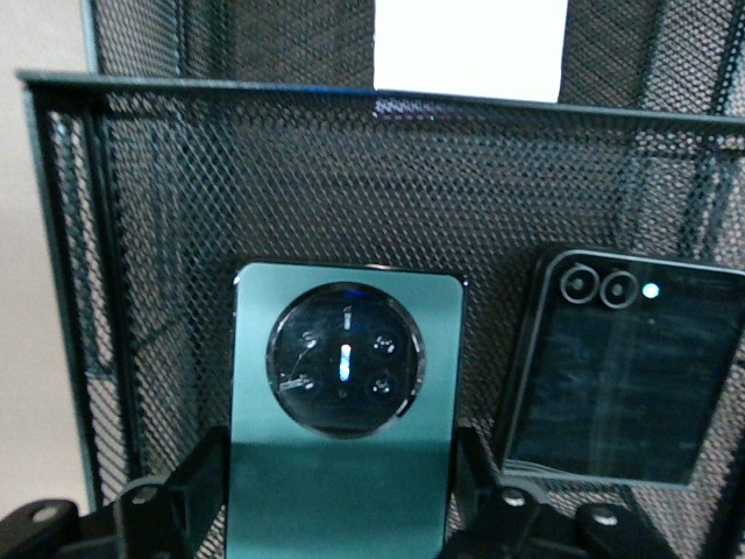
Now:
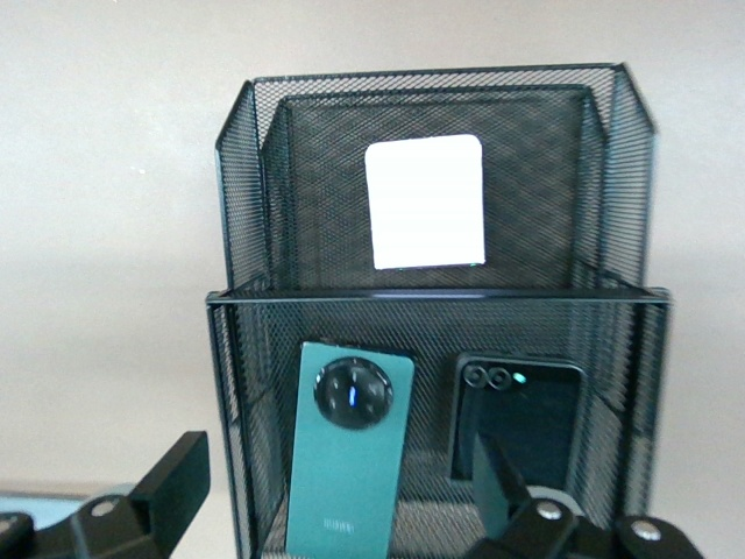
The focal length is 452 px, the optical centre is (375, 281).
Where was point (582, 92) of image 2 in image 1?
out of view
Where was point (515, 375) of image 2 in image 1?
[643, 285]
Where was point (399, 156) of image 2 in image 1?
out of view
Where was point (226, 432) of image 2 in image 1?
[84, 388]
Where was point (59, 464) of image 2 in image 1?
out of view
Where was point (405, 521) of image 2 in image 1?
hidden
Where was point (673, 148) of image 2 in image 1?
out of view
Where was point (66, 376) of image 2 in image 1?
out of view
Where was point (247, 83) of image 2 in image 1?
out of view
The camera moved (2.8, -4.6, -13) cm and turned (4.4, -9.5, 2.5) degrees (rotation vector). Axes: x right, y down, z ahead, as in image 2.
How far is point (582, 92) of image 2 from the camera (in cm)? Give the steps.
Match in image 1: out of view, so can't triangulate
Depth ≈ 34.6 cm
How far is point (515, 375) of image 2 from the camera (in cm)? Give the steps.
Match in image 1: (643, 285)
Lens distortion: small
Corrected for the turn = (643, 285) rotated by (-4.4, 9.5, -2.5) degrees = (758, 308)
Disparity in x = 758 - 515 = 243 px
Pixels from centre = 758 - 375 = 383 px
Depth = (focal length * move right - pixels from centre * move ahead) / disparity = (452 * 2.8 - 383 * (-13)) / 243 = (1265.6 - (-4979)) / 243 = 6244.6 / 243 = 25.7 cm
